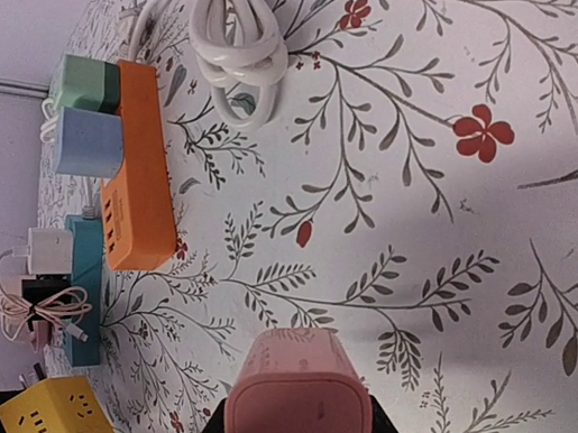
Query: Give the 3D coordinates of the socket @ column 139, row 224 relative to the camera origin, in mm, with the axis convention x right, y down, z forward.
Result: (-91, 4, 214)
Query: What translation vector, in mm, points from the camera to the teal power strip? Axes: x right, y down, z forward.
Result: (-219, 141, 337)
